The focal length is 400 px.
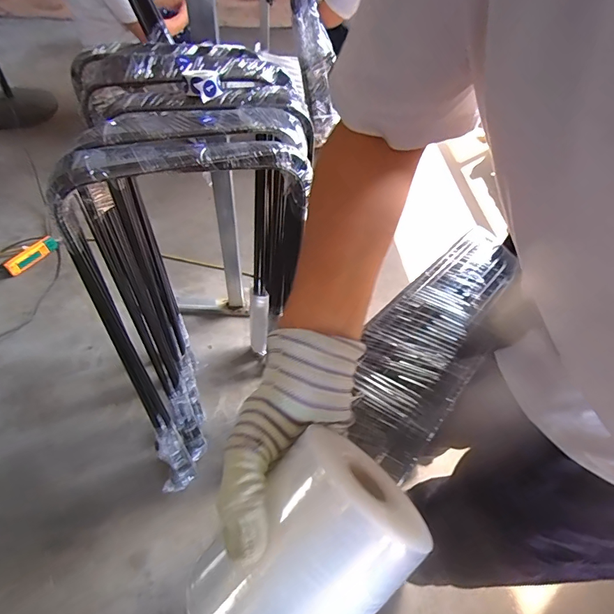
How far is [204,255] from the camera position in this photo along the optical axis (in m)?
1.566

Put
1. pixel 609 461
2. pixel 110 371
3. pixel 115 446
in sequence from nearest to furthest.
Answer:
pixel 609 461 < pixel 115 446 < pixel 110 371

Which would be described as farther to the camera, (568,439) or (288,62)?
(288,62)

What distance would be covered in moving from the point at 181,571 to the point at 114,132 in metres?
0.946

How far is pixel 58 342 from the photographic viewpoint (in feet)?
4.117

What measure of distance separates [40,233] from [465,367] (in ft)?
5.676

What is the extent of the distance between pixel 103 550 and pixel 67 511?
15.1cm

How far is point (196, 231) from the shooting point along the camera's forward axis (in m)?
1.592

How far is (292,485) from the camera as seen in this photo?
0.201 m

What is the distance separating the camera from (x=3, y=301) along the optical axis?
1.342m

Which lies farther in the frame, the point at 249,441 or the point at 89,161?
the point at 89,161

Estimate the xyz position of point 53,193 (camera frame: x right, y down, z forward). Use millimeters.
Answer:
(-300, -134, 465)

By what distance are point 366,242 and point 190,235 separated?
4.694 feet

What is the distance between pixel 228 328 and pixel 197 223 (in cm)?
50.1

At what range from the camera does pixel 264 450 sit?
208 millimetres

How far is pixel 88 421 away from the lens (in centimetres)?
112.0

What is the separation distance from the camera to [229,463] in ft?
0.659

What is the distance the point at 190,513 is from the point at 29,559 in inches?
14.38

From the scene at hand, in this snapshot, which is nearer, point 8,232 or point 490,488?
point 490,488

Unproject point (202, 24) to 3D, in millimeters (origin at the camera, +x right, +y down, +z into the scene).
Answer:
(-196, -531, 738)

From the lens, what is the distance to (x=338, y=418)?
0.794ft

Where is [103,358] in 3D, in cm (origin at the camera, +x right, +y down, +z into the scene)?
(-63.1, 15.9, 123.2)

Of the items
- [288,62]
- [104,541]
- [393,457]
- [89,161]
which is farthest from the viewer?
[288,62]
